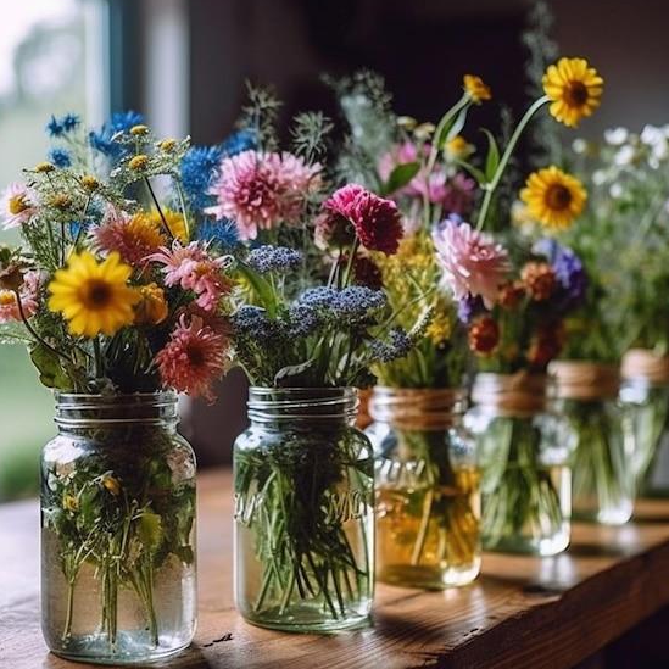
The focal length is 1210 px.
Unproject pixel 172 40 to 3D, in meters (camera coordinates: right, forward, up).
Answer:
(-0.33, 2.44, 0.60)

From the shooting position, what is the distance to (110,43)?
243 centimetres

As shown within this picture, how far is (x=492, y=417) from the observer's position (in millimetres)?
1403

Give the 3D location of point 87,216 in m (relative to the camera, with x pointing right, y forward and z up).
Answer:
(-0.19, 0.90, 0.09)

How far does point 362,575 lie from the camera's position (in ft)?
3.31

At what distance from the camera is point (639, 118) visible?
2471 mm

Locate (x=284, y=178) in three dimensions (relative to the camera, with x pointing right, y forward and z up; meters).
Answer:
(-0.04, 1.02, 0.13)

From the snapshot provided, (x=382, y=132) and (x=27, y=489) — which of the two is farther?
(x=27, y=489)

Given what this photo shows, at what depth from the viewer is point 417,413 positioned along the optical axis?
1193mm

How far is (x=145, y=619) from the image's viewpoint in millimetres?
903

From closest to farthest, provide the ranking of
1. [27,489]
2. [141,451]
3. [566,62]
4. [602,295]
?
[141,451]
[566,62]
[602,295]
[27,489]

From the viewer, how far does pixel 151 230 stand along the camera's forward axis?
906mm

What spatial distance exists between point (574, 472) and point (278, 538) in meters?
0.74

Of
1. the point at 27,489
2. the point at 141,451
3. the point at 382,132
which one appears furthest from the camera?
the point at 27,489

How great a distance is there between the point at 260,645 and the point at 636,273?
0.92 metres

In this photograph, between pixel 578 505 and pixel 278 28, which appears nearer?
pixel 578 505

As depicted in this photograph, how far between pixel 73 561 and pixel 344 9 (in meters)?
2.15

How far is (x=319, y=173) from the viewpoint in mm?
1061

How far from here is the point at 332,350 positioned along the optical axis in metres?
1.00

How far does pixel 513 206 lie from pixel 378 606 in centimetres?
71

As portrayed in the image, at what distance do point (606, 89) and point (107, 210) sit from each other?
1.80 metres

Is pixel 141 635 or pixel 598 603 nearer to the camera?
pixel 141 635

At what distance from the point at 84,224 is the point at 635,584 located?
77cm
